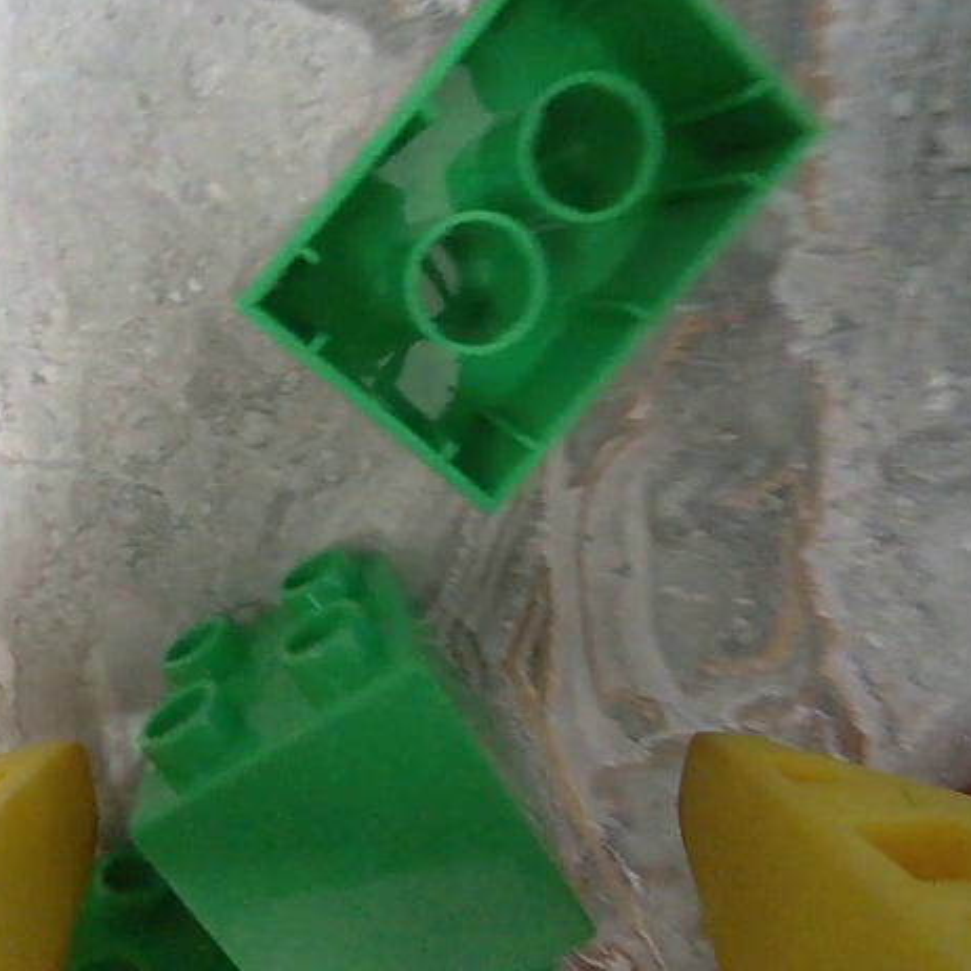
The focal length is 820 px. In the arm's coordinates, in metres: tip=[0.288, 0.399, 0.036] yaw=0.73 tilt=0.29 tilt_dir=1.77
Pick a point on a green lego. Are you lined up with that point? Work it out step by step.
Green lego: pixel (591, 139)
Going straight down, the gripper lands at: (390, 778)
Gap right in the image ≈ 0.021 m
Gap up in the image ≈ 0.068 m
Image right, in the arm's axes = (cos(yaw), sin(yaw)) = (cos(0.73), sin(0.73)) = (0.745, 0.667)
Image up, in the arm's axes = (-sin(yaw), cos(yaw)) = (-0.667, 0.745)
Move = gap right * image right + gap up * image up = 0.021 * (0.745, 0.667) + 0.068 * (-0.667, 0.745) = (-0.030, 0.065) m
New position = tip + move = (0.288, 0.399) + (-0.030, 0.065) = (0.258, 0.464) m
Distance to move = sqrt((-0.030)^2 + 0.065^2) = 0.072 m
Lined up (within 0.02 m)? 0.072 >= 0.02, so no
